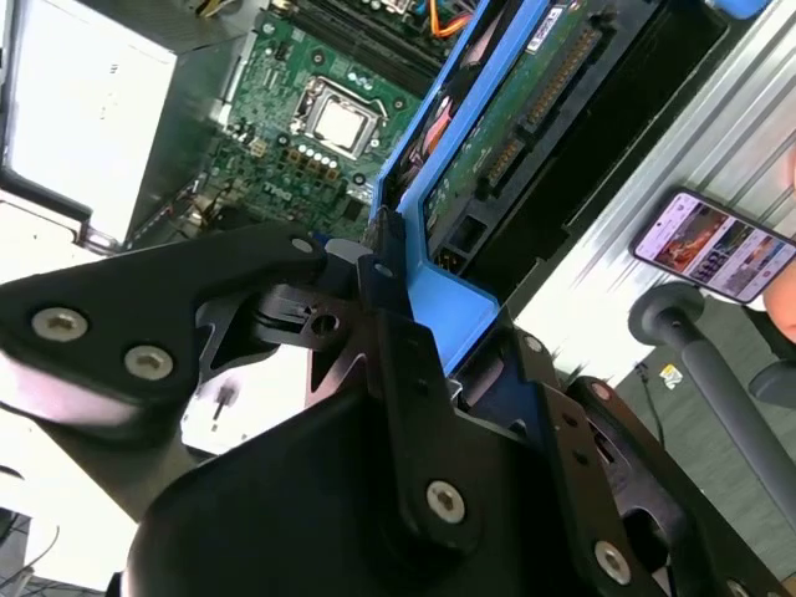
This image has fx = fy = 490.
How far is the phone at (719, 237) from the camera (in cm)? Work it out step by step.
True size ≈ 7.8 cm
Edge pixels: (697, 283), (732, 213)
Apparent size = sqrt((732 - 697)^2 + (283 - 213)^2) = 78 px
Depth = focal length * true size / apparent size = 490 * 7.8 / 78 = 49.0 cm
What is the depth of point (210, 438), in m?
0.65
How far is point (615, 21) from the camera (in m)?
0.10
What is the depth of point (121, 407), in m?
0.06
